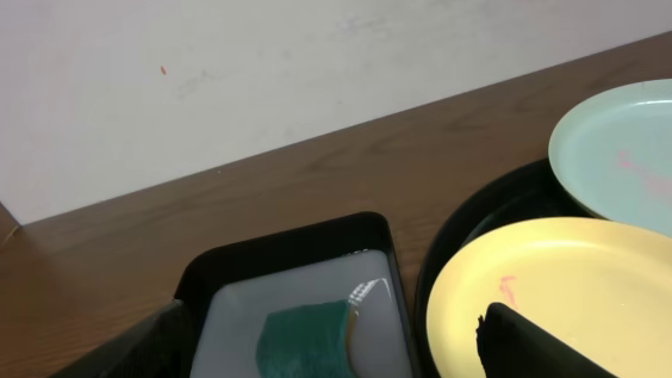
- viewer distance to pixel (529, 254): 29.8 cm
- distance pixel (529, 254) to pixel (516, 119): 24.7 cm
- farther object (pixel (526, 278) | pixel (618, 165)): pixel (618, 165)
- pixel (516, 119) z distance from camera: 48.7 cm
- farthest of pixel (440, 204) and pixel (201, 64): pixel (201, 64)
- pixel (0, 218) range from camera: 61.7 cm
